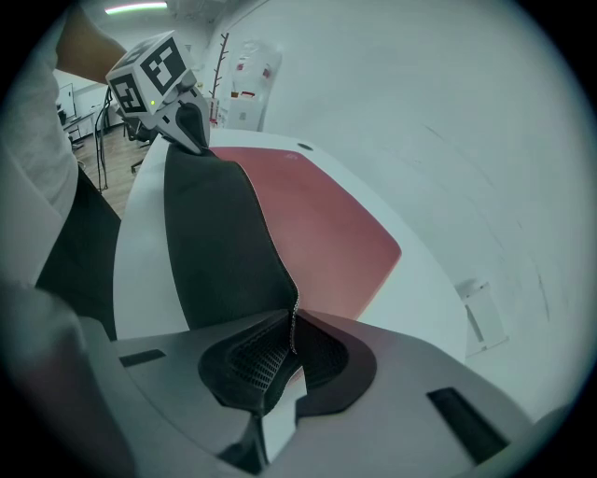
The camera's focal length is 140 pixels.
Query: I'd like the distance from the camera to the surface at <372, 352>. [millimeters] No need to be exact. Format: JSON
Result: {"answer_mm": 49}
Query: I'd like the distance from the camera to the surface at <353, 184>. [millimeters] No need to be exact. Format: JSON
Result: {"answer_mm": 401}
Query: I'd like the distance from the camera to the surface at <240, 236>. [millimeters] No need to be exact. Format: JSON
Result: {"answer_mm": 134}
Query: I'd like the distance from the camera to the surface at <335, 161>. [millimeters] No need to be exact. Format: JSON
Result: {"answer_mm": 503}
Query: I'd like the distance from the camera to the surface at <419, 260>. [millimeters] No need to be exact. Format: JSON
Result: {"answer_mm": 274}
